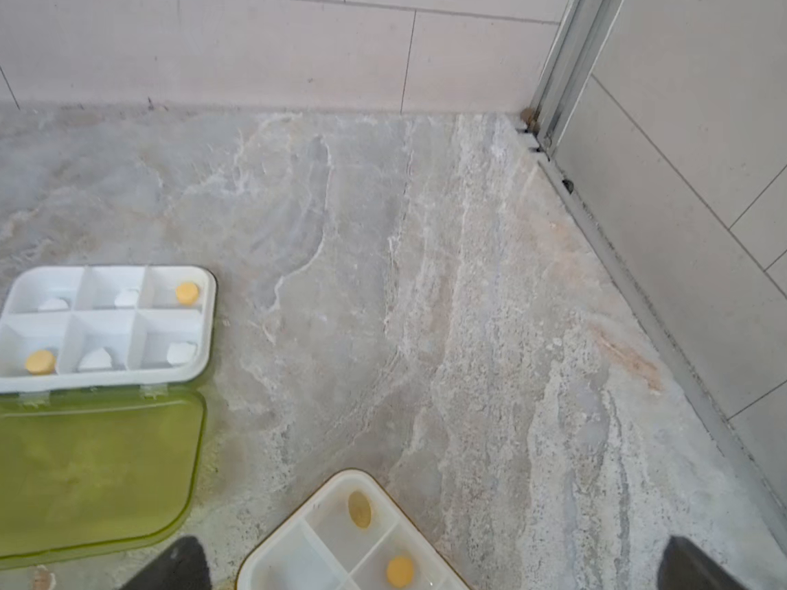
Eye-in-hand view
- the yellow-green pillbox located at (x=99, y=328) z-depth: 23.0 centimetres.
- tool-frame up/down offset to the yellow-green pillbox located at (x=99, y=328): Down: 2.9 centimetres.
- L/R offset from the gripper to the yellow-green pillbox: Left: 16.2 centimetres.
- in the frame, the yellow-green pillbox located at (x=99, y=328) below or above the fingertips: Above.
